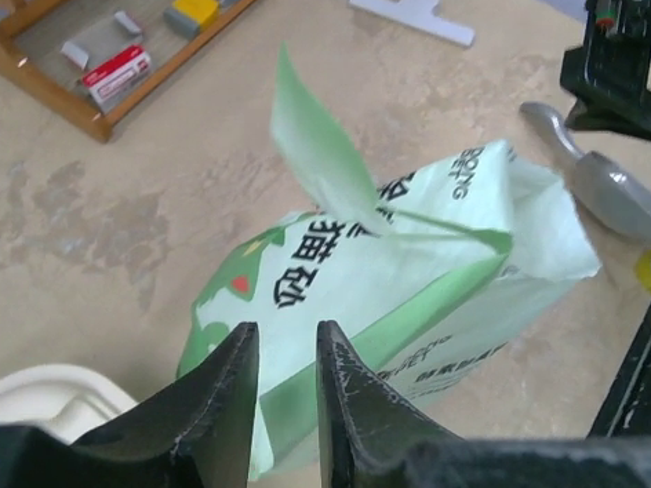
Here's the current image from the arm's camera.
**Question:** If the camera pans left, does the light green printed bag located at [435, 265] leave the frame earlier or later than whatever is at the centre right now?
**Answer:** Earlier

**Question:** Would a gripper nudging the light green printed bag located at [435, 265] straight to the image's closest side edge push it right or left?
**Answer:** Right

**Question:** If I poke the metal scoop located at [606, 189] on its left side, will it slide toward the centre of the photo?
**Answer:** No

